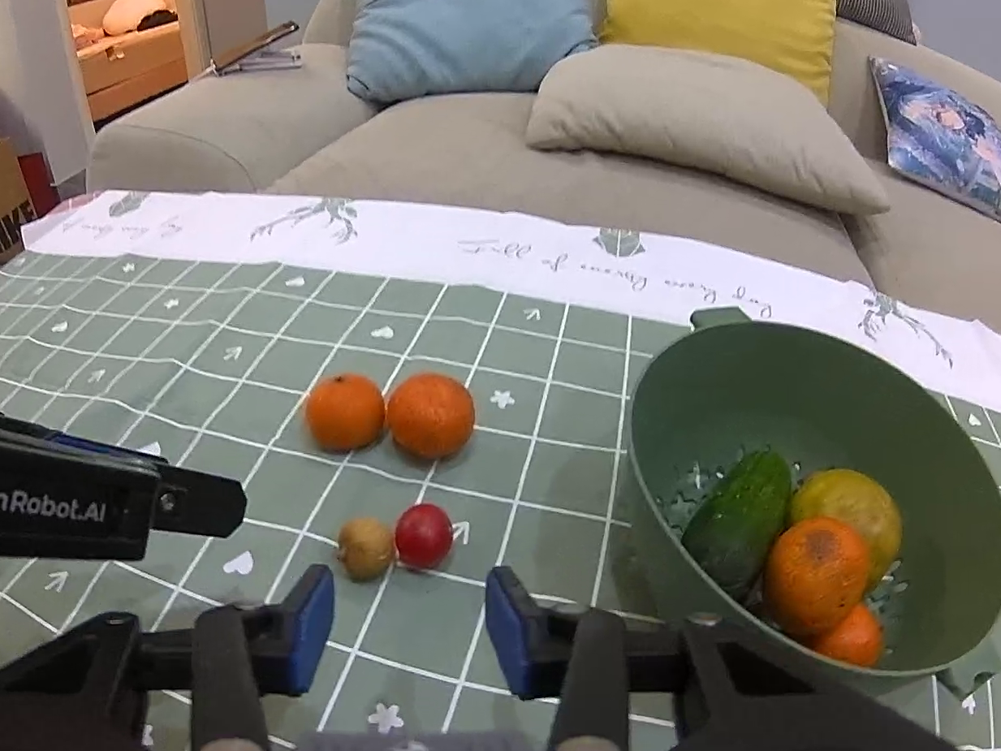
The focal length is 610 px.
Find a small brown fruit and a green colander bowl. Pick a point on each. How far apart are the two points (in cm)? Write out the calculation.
Small brown fruit: at (365, 548), depth ≈ 26.2 cm
Green colander bowl: at (688, 407), depth ≈ 27.6 cm
Gap in the image plane ≈ 16.7 cm
Depth gap = 27.6 - 26.2 = 1.4 cm
Straight-line distance = sqrt(gap in the image plane^2 + depth gap^2) = sqrt(16.7^2 + 1.4^2) = 16.8 cm
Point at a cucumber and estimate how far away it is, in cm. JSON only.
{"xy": [736, 524], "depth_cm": 19.5}
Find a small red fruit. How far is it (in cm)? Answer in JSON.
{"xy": [424, 535], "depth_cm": 26.6}
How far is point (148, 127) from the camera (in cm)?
69.8
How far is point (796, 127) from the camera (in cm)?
54.8
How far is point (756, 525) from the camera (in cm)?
19.8
